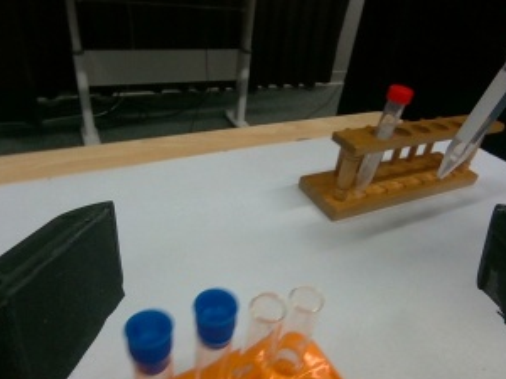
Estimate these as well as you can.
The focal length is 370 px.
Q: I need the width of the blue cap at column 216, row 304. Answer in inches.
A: approximately 0.5 inches
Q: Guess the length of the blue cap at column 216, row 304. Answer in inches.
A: approximately 0.8 inches
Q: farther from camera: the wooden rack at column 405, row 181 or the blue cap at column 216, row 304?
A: the wooden rack
